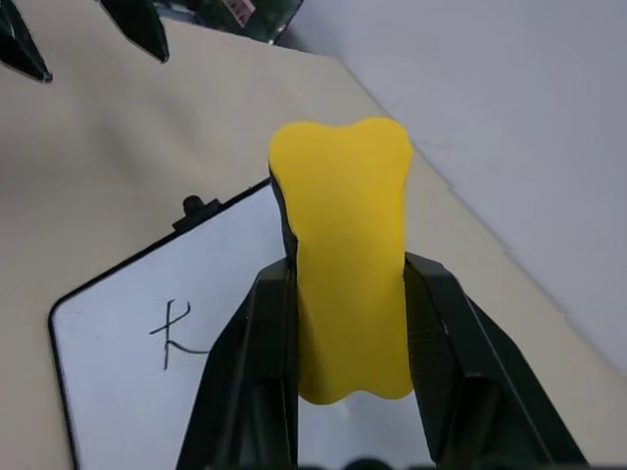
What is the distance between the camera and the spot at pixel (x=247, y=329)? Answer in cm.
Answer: 7.0cm
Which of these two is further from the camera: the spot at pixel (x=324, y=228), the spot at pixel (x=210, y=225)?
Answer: The spot at pixel (x=210, y=225)
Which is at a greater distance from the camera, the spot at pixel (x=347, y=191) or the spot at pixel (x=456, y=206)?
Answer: The spot at pixel (x=456, y=206)
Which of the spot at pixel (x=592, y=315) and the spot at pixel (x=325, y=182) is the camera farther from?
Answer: The spot at pixel (x=592, y=315)
